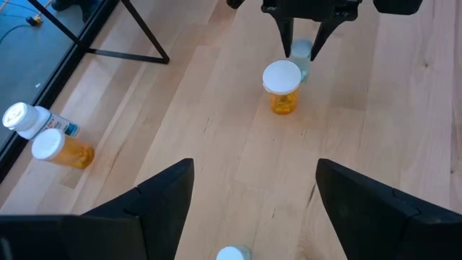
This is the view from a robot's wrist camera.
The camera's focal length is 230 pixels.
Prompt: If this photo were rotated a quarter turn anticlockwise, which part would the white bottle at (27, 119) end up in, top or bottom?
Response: bottom

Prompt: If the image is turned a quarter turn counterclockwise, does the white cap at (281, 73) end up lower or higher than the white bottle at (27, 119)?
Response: higher

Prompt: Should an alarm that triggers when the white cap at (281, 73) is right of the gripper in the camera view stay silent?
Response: no

